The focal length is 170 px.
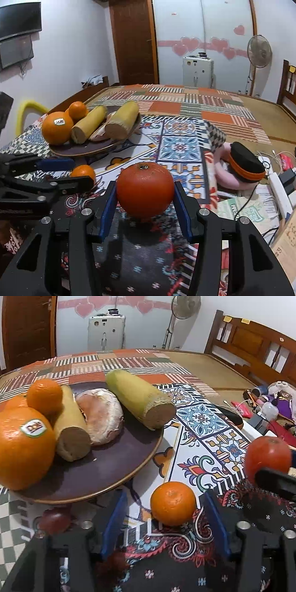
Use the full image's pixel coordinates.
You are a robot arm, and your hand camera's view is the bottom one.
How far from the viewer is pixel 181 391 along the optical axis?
0.947ft

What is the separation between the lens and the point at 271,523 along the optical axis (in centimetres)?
12.1

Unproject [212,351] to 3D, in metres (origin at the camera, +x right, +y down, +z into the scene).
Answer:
(0.625, -0.954, 1.421)

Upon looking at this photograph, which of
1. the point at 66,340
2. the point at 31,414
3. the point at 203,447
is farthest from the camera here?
the point at 66,340

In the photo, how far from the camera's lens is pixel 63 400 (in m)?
0.157

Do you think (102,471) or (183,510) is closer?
(183,510)

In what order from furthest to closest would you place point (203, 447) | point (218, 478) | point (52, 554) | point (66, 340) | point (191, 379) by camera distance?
point (66, 340) → point (191, 379) → point (203, 447) → point (218, 478) → point (52, 554)

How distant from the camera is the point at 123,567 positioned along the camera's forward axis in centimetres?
8.8

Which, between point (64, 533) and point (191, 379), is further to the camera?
point (191, 379)

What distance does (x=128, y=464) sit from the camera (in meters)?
0.138

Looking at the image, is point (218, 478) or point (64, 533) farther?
point (218, 478)

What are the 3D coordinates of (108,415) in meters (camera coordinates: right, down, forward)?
(-0.041, -0.029, 0.165)

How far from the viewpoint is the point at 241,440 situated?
208mm

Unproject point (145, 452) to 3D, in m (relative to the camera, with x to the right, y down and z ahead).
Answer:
(-0.002, 0.007, 0.144)

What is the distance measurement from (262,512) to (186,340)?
213.1cm

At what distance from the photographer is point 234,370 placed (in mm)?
1213

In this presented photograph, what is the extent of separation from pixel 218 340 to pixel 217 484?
1657 mm

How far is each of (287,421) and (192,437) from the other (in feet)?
2.490

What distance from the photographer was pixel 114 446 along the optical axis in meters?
0.163

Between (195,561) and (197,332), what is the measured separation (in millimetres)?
2027

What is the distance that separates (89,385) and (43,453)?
16.1 centimetres

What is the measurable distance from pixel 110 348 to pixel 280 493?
1799mm

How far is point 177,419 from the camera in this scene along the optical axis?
8.92 inches
